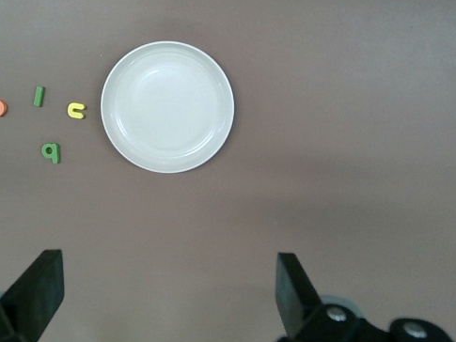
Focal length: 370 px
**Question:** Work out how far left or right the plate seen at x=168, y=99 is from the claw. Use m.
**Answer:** It's 0.029 metres to the left.

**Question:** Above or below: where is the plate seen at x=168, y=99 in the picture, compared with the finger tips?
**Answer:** In the picture, the plate seen at x=168, y=99 is above the finger tips.

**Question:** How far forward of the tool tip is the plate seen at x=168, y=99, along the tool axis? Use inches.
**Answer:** 15.9 inches in the pointing direction.

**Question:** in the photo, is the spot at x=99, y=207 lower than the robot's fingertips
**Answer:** No.

